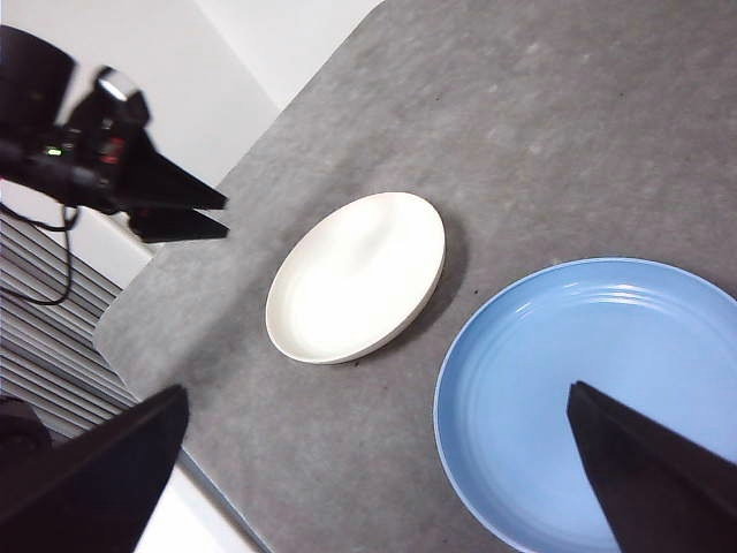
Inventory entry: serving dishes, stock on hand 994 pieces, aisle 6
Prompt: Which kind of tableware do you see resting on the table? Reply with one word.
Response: Dishes

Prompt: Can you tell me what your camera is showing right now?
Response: A white oval dish and a round blue plate sit on a mottled grey surface, with a black robot gripper reaching in from the upper left and dark gripper fingers at the lower edges.

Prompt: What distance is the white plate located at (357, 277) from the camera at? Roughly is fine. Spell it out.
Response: twenty inches

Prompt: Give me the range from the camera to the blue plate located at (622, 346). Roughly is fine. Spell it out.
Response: thirteen inches

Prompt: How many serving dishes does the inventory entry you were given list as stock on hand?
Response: 994 pieces

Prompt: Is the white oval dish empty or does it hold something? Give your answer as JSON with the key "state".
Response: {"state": "empty"}

